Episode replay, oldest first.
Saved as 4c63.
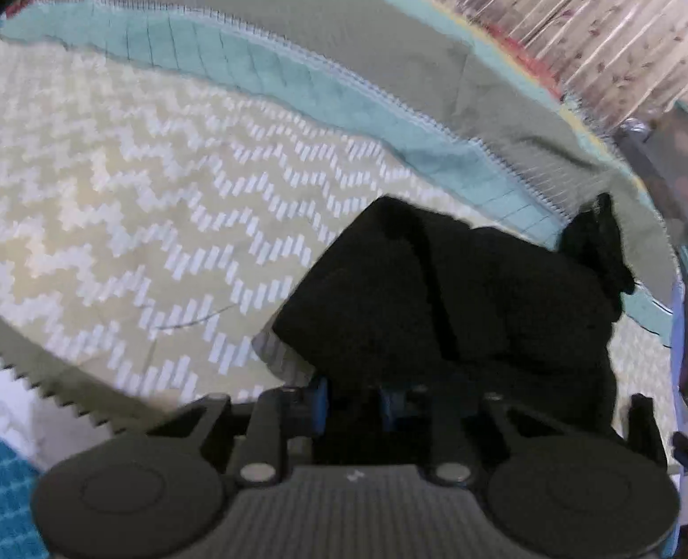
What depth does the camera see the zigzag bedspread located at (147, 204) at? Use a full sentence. The camera is separated from the zigzag bedspread located at (147, 204) by 155 mm.
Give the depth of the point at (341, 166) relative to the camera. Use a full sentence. The scene depth at the point at (341, 166) is 243 mm.
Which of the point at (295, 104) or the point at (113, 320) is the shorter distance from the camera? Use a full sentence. Of the point at (295, 104) and the point at (113, 320), nearest the camera position is the point at (113, 320).
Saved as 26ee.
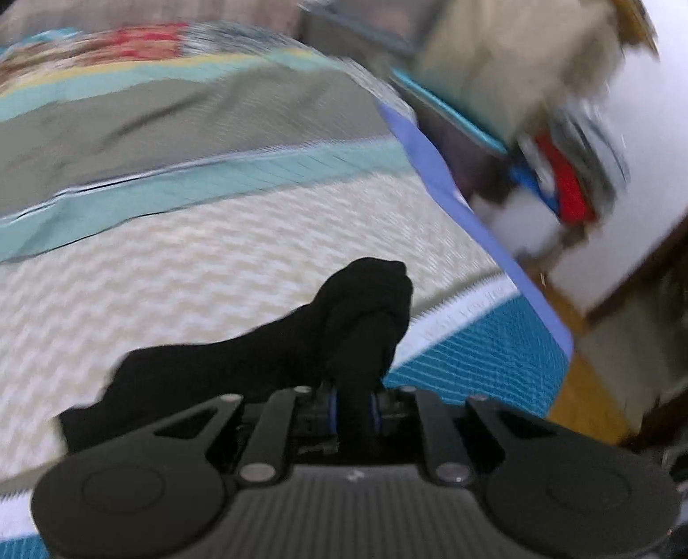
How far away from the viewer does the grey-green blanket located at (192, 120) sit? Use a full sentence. In camera coordinates, the grey-green blanket located at (192, 120) has a depth of 441 mm.
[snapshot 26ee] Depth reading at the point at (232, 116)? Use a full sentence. The distance between the camera and the point at (232, 116) comes out to 476 mm.
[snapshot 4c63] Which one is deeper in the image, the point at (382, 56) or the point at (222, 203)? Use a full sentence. Checking the point at (222, 203) against the point at (382, 56), the farther from the camera turns out to be the point at (382, 56).
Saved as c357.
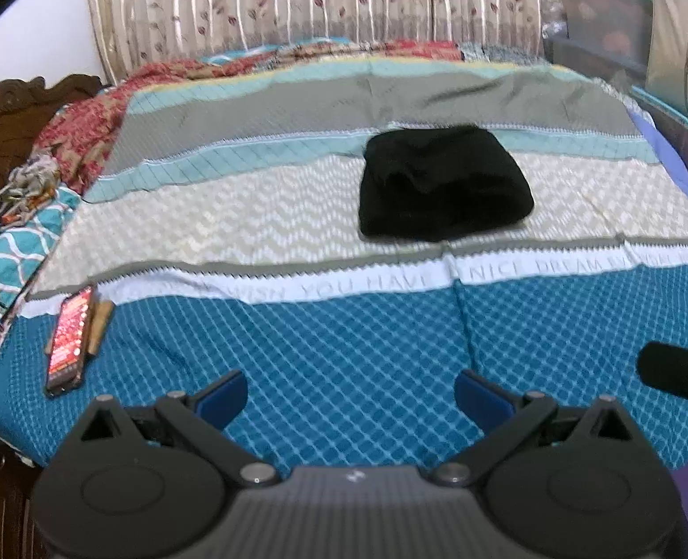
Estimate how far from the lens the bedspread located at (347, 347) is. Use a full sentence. From the viewpoint of this photo, the bedspread located at (347, 347) is 261 mm away.
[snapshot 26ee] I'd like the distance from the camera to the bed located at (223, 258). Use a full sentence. The camera sees the bed located at (223, 258) at a depth of 371 mm.
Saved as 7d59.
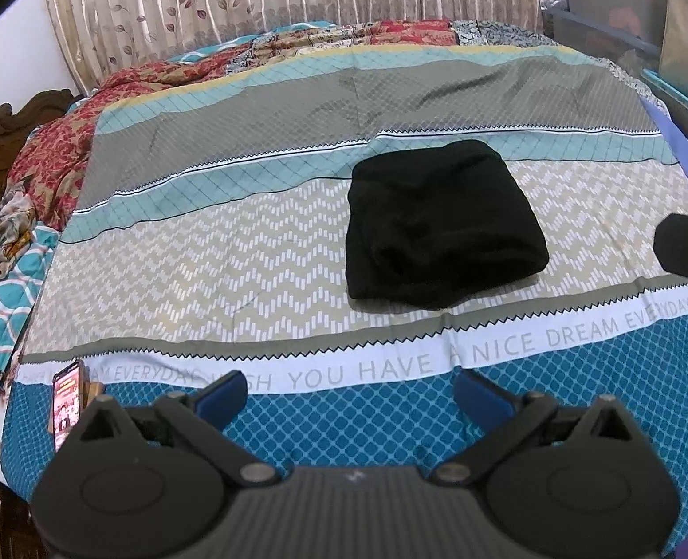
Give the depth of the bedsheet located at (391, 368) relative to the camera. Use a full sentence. The distance between the camera and the bedsheet located at (391, 368) comes out to 271 mm.
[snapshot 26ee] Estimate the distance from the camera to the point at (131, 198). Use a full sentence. Judging by eye, the point at (131, 198) is 374 mm from the camera.
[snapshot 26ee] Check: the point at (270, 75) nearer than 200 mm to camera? no
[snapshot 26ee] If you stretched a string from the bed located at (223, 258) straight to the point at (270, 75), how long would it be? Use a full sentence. distance from the bed located at (223, 258) to the point at (270, 75) is roughly 399 mm
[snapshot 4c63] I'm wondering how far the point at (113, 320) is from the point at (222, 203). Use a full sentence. As the crow flies, the point at (222, 203) to the point at (113, 320) is 90 mm.
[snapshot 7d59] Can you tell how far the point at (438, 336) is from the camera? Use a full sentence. The picture puts the point at (438, 336) at a depth of 281 mm.
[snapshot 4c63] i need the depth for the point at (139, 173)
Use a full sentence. The scene depth at the point at (139, 173) is 162 mm.
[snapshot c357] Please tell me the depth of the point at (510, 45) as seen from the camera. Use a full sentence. The distance from the camera to the point at (510, 45) is 995 mm.
